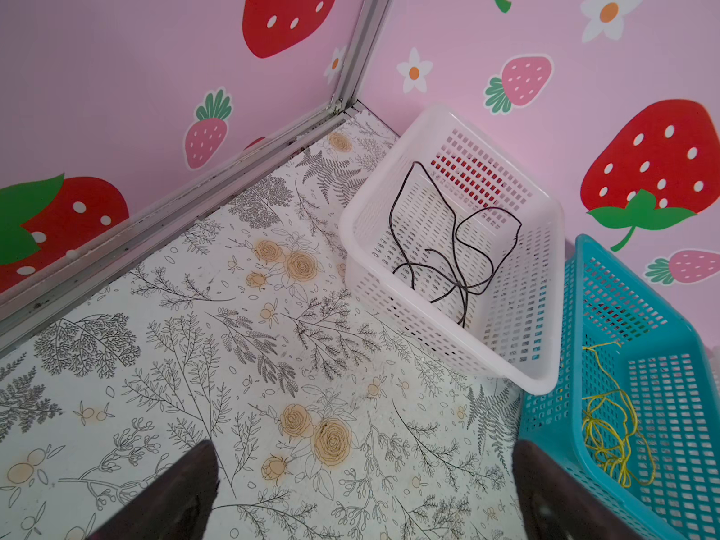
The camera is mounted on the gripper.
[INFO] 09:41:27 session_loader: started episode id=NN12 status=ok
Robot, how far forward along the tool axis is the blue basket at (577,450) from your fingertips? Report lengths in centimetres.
About 11.9 centimeters, forward only.

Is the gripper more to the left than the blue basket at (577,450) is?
yes

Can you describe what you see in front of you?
I see two plastic baskets holding black and yellow cords on a floral-patterned surface, with pink strawberry-print walls behind them.

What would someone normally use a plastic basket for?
It is normally used for storing and carrying things.

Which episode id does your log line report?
NN12

